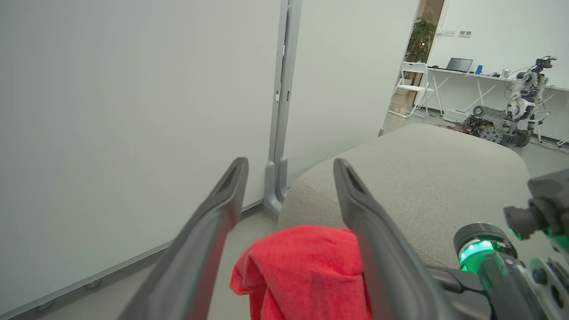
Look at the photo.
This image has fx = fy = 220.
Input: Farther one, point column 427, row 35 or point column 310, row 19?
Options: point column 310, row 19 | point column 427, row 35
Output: point column 427, row 35
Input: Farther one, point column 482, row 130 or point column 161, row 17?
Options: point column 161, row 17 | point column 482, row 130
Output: point column 482, row 130
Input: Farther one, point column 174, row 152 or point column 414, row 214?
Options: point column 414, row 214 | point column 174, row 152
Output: point column 174, row 152
